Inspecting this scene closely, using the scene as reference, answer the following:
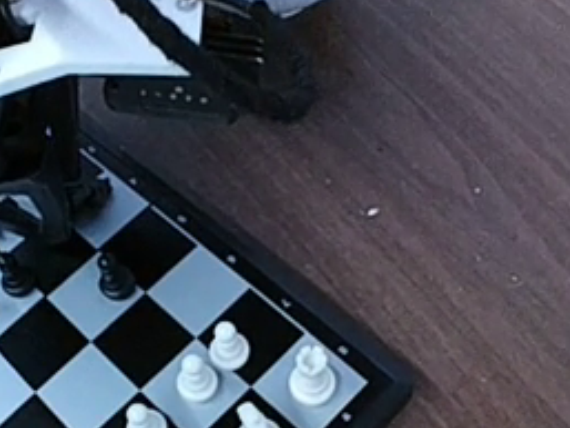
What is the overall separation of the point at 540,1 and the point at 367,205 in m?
0.192

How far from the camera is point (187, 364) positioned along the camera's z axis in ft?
0.947

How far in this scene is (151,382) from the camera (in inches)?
11.49

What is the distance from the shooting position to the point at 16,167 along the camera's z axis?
0.818 feet

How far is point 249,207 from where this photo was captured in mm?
358

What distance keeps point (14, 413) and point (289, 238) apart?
14.5 cm

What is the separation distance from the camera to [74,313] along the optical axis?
0.311 m

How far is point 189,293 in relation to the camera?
315mm

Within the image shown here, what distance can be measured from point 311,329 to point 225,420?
0.168 feet

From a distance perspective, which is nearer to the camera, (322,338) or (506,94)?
(322,338)

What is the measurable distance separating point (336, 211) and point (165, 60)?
0.146m

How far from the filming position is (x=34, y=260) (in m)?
0.327

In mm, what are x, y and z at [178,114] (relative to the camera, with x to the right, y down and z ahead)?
(-36, -34, 255)

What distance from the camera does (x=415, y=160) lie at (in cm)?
37.0

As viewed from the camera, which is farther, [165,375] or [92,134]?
[92,134]

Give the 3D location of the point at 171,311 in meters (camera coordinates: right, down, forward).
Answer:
(-0.047, 0.041, 0.310)

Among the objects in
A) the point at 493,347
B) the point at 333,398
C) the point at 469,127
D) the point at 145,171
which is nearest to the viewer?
the point at 333,398

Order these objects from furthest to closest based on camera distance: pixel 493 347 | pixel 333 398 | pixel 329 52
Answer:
pixel 329 52 > pixel 493 347 > pixel 333 398

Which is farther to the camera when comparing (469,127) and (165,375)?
(469,127)

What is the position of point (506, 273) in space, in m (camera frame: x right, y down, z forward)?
(0.101, 0.025, 0.333)

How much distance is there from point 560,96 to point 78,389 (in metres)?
0.289

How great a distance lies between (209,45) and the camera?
247mm
